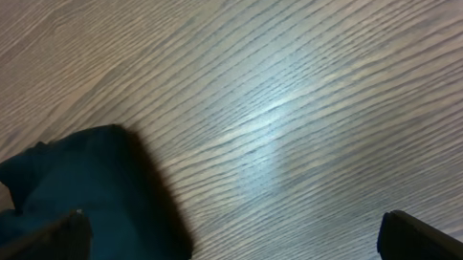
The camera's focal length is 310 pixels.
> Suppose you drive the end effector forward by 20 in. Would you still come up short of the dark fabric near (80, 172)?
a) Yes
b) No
b
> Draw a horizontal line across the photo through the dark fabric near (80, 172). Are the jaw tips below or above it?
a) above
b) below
b
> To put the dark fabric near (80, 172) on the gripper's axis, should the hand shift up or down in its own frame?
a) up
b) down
b
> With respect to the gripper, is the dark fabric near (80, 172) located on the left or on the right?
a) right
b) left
b
